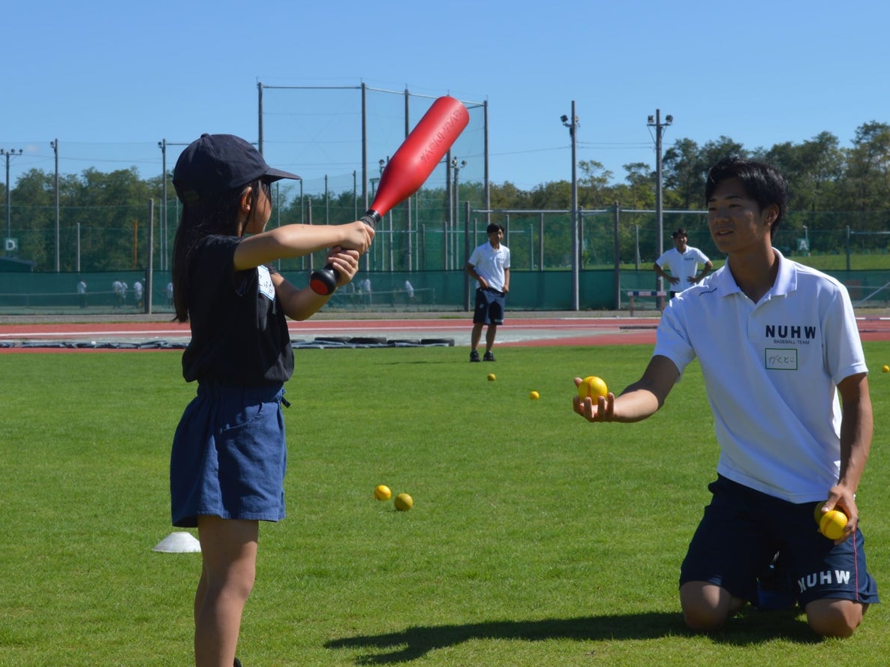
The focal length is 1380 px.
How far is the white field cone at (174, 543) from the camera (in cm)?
696.1
